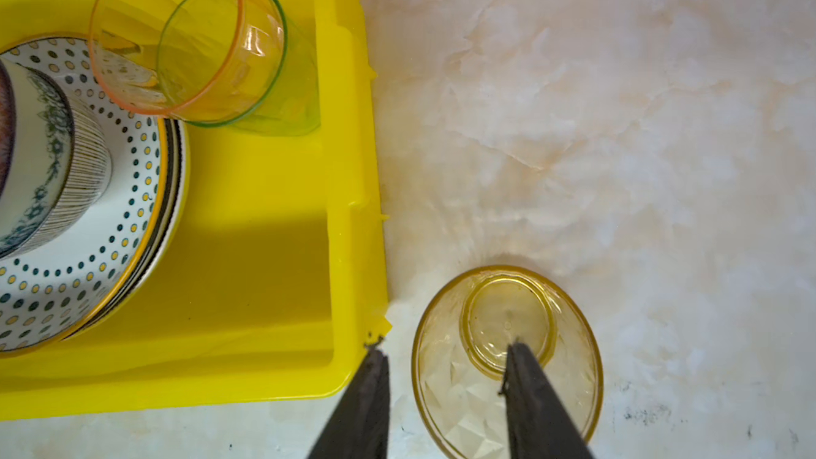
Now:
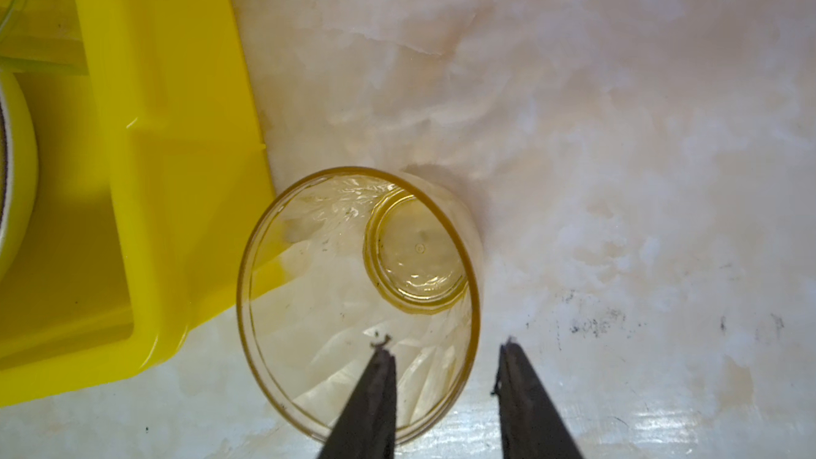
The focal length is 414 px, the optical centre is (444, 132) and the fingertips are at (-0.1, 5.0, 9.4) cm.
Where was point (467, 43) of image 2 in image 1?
[562, 164]
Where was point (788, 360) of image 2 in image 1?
out of view
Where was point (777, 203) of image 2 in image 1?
[798, 339]
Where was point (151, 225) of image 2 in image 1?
[355, 281]
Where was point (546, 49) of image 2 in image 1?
[625, 182]
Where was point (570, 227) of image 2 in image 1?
[632, 328]
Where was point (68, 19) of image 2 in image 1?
[283, 103]
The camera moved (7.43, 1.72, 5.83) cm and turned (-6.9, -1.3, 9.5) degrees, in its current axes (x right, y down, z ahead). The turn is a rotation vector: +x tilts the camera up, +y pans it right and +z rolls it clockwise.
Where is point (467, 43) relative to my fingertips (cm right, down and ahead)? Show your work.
Same point in image 1: (562, 164)
Lens distortion: small
Without the rotation = (562, 164) rotated by (6.9, 1.3, -9.5) degrees = (572, 93)
Disparity in x = 572 − 467 = 105 px
Pixels from centre = 572 − 444 = 128 px
Depth = (focal length × move right − pixels from centre × move ahead) ÷ disparity = (414 × 7.43 − 128 × 5.83) ÷ 105 = (3076.02 − 746.24) ÷ 105 = 2329.78 ÷ 105 = 22.2 cm
Right of the camera ≈ 1.2 cm
Down from the camera ≈ -4.5 cm
Offset = (right, down, depth) − fingertips = (1.2, -4.5, 22.2) − (-0.1, 5.0, 9.4) = (1.3, -9.5, 12.8) cm
Is that point where the fingertips would close? no
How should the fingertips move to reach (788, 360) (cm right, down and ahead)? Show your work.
Same point in image 1: out of view, so can't triangulate
Depth ≈ 18.3 cm
Right of the camera ≈ 15.3 cm
Down from the camera ≈ 9.5 cm
Offset = (right, down, depth) − fingertips = (15.3, 9.5, 18.3) − (-0.1, 5.0, 9.4) = (15.4, 4.5, 8.9) cm
Is that point where the fingertips would close? no
